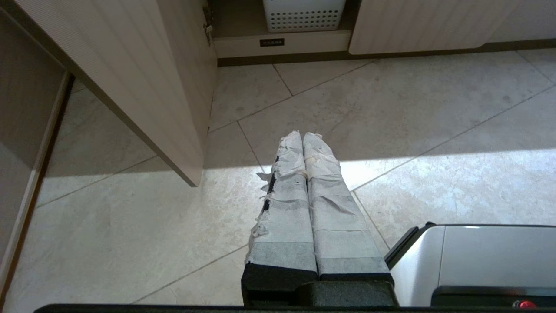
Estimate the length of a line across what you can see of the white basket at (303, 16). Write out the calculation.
Real size ≈ 21.6 cm
Endpoints: (266, 16), (341, 16)
Size in pixels = 341 - 266 = 75 px
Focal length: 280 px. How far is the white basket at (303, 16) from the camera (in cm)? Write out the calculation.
Depth = focal length · real size / size in pixels = 280 · 21.6 / 75 = 80.6 cm
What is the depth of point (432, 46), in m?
0.827
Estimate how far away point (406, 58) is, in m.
0.889
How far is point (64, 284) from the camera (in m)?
0.655
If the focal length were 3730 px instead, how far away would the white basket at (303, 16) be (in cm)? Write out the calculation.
Depth = focal length · real size / size in pixels = 3730 · 21.6 / 75 = 1074.2 cm
